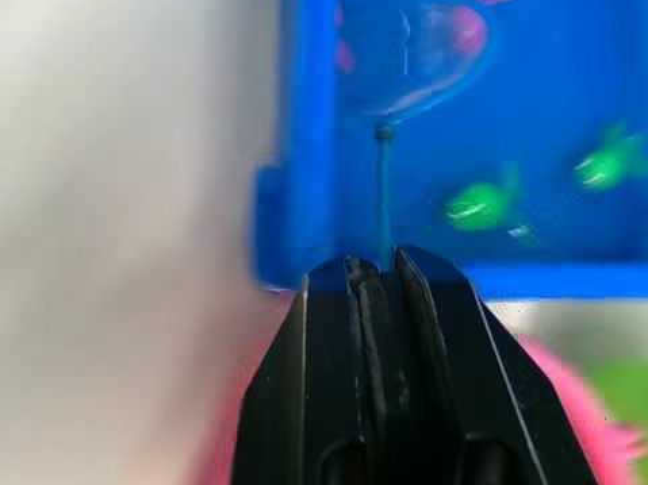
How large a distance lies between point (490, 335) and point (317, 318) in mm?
21

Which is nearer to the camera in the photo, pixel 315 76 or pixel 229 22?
pixel 315 76

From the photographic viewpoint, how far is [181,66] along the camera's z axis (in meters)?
0.18

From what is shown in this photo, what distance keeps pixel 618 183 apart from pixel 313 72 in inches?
6.10

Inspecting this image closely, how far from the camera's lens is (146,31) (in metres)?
0.18

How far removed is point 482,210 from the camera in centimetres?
18.9

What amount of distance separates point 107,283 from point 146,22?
0.293ft

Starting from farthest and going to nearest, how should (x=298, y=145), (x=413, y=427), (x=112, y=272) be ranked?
(x=112, y=272), (x=298, y=145), (x=413, y=427)

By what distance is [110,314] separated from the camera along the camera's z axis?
0.17m

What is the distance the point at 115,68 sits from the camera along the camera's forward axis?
177 mm

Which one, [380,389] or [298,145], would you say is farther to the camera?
[298,145]

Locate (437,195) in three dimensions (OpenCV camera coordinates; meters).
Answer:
(0.040, -0.017, 0.185)

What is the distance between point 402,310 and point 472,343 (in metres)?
0.01

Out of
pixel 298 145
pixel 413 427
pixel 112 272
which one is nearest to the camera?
pixel 413 427

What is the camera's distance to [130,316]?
0.557 feet

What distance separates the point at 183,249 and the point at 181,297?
1.6 centimetres

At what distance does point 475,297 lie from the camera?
0.227 ft

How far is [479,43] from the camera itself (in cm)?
19.4

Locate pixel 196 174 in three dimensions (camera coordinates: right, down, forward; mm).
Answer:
(-43, -23, 179)

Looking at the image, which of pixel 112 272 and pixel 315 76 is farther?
pixel 112 272

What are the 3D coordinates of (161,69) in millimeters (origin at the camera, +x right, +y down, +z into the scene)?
(-55, -59, 180)

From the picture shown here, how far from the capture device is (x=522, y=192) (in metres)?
0.20

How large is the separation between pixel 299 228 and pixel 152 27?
4.37 inches
